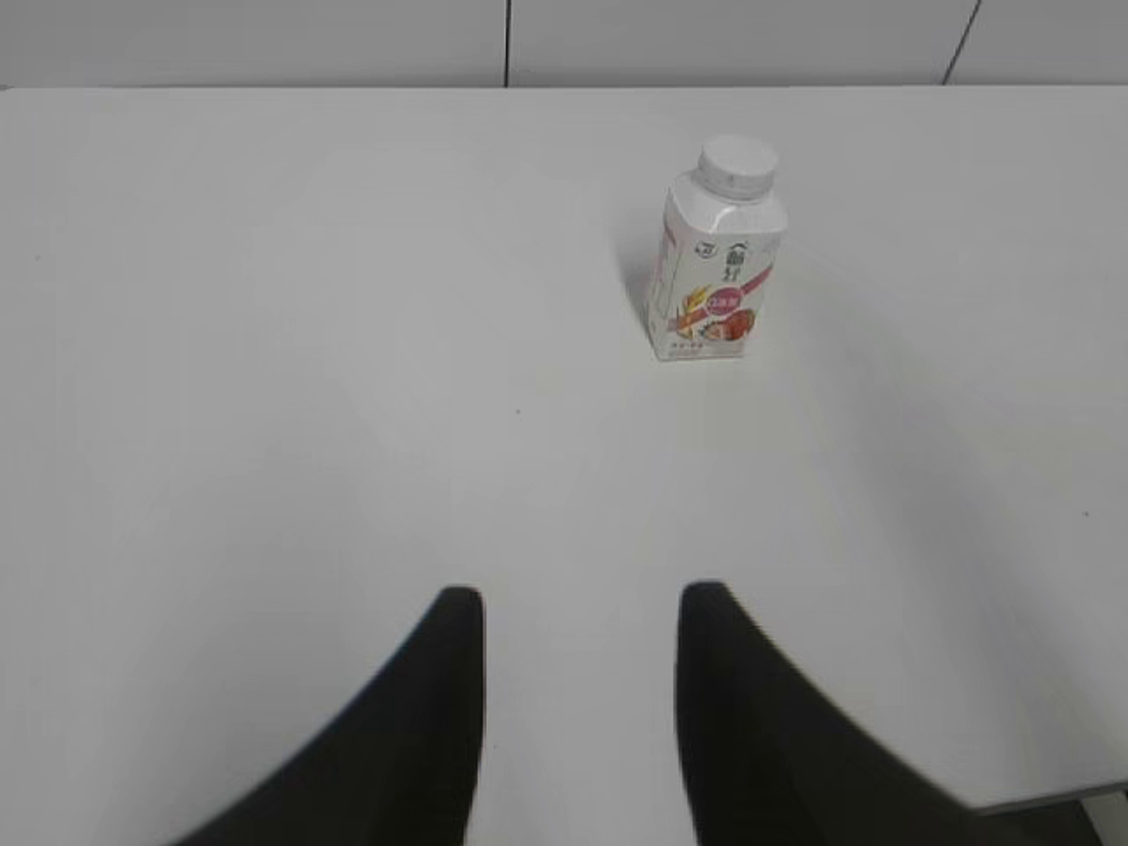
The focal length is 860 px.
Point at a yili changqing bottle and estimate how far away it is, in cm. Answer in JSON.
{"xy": [714, 272], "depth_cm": 42.7}
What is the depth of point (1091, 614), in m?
0.381
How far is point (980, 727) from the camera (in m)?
0.343
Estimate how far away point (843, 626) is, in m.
0.370
